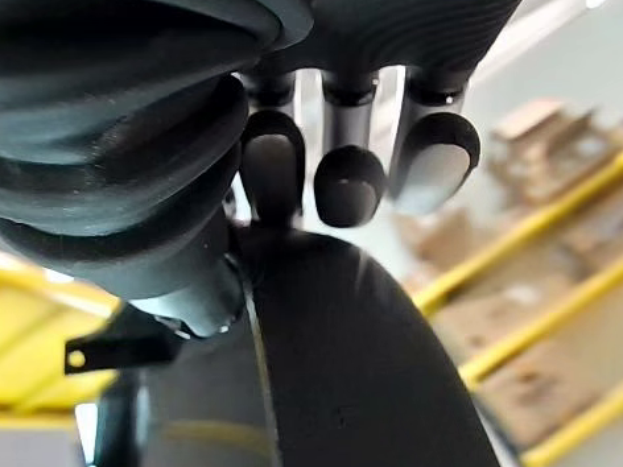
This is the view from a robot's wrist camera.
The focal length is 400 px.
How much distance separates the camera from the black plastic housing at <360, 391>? 7.4 centimeters
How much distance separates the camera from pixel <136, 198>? 5.5 centimeters
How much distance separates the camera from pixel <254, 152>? 10.3 centimeters
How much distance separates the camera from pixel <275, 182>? 11.0 centimeters
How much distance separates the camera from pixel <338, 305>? 8.7 centimeters
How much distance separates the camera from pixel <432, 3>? 7.0 centimeters
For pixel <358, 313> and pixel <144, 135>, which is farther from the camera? pixel <358, 313>
